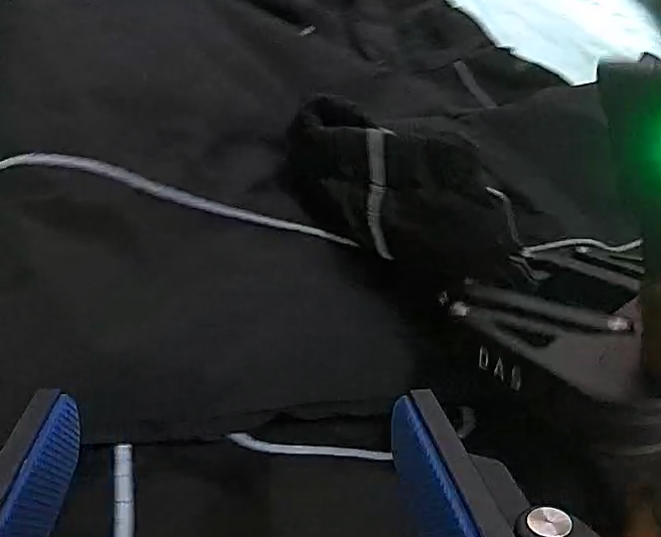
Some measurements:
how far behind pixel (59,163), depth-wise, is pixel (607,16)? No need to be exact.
494 mm.
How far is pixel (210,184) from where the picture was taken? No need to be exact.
224 mm.
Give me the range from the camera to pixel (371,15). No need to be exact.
362 mm.
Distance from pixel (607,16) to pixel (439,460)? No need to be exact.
765 mm.
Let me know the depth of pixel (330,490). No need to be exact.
182 mm.
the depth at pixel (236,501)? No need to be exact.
167 mm.
